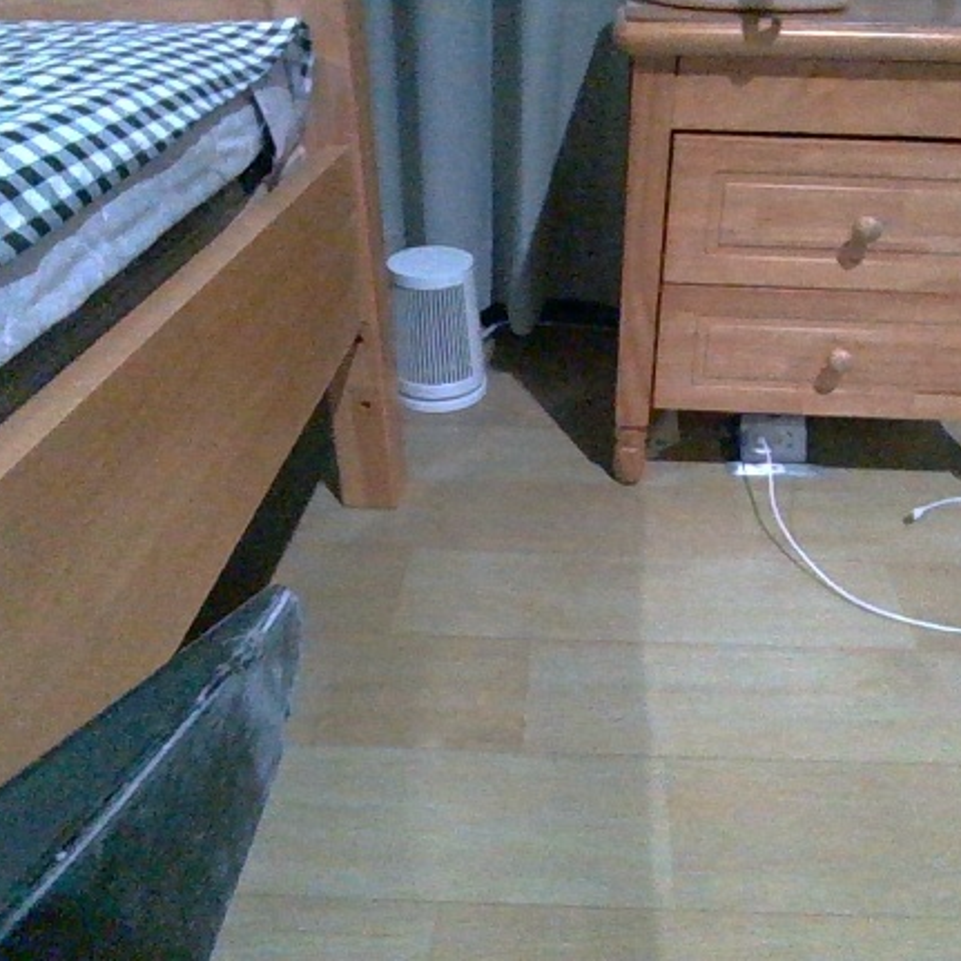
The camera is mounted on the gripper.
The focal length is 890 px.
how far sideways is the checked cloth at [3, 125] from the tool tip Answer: 264mm to the left
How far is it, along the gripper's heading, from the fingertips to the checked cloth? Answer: 335mm
